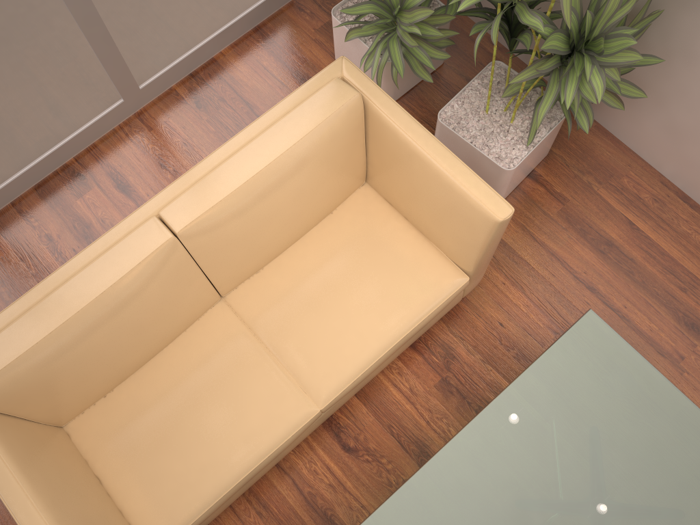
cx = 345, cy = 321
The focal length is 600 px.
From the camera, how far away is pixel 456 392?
259 centimetres

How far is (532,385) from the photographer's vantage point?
2.02 metres

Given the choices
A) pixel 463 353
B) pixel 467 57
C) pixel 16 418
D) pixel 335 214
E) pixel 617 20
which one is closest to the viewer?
pixel 617 20

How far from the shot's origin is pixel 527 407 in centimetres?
200

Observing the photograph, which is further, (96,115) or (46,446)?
(96,115)

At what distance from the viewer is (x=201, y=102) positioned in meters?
3.09

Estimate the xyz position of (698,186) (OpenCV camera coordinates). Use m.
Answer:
(1.60, -0.61, 2.74)

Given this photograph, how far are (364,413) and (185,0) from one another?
206cm

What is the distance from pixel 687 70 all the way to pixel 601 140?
0.56 m

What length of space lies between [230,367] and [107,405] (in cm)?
47

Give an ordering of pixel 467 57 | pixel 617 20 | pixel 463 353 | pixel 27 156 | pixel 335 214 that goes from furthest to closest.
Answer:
pixel 467 57 > pixel 27 156 > pixel 463 353 > pixel 335 214 > pixel 617 20

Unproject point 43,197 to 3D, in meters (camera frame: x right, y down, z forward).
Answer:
(-1.48, -0.61, 2.96)

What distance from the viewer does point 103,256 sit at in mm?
1944

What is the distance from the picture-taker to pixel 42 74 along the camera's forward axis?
101 inches

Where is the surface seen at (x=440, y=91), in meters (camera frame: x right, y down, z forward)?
(0.48, -1.16, 3.05)

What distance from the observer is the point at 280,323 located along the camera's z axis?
7.48ft

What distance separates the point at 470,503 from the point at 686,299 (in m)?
1.51

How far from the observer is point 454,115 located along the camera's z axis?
268 cm

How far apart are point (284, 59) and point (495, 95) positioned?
1.15m

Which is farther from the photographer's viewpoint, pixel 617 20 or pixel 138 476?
pixel 138 476

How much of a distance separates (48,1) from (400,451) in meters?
2.27

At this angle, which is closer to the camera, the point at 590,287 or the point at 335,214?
the point at 335,214

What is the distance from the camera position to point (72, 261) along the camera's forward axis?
1.97 meters
